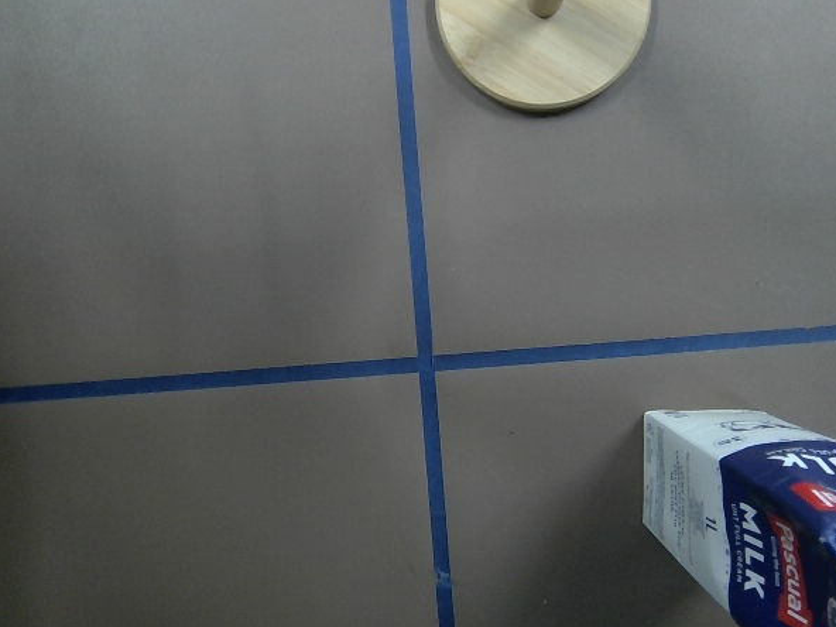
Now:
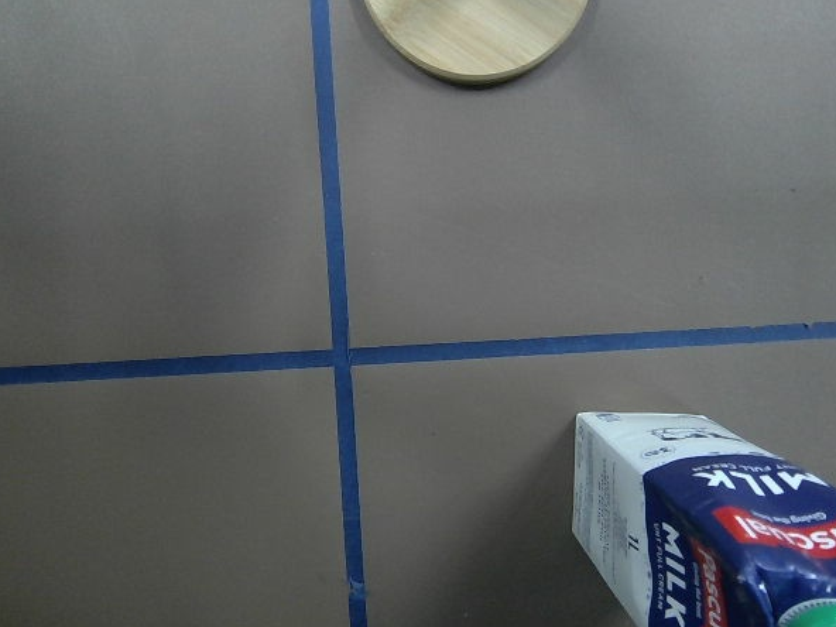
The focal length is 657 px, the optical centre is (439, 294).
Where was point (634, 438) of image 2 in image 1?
[705, 430]
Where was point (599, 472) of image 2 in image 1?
[672, 463]
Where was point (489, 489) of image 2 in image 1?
[564, 483]
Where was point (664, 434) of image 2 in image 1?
[733, 426]
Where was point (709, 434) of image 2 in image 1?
[775, 425]
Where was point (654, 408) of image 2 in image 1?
[717, 406]
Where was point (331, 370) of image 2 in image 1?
[416, 376]
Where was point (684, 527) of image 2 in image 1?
[762, 504]
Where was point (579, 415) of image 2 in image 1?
[647, 414]
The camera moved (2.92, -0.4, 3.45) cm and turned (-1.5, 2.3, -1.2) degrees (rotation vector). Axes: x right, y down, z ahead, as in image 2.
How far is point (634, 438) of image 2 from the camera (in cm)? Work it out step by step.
In image 1: (705, 430)
Lens distortion: small
Without the rotation = (705, 430) rotated by (1.5, -2.3, 1.2) degrees = (671, 415)
Disparity in x = 671 - 634 = 37 px
Pixels from centre = 671 - 439 = 232 px
Depth = (focal length * move right - pixels from centre * move ahead) / disparity = (657 * 2.92 - 232 * 3.45) / 37 = (1918.44 - 800.4) / 37 = 1118.04 / 37 = 30.2 cm
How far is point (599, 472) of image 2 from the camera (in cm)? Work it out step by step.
In image 1: (672, 463)
Lens distortion: small
Without the rotation = (672, 463) rotated by (1.5, -2.3, 1.2) degrees = (638, 447)
Disparity in x = 638 - 599 = 39 px
Pixels from centre = 638 - 439 = 199 px
Depth = (focal length * move right - pixels from centre * move ahead) / disparity = (657 * 2.92 - 199 * 3.45) / 39 = (1918.44 - 686.55) / 39 = 1231.89 / 39 = 31.6 cm
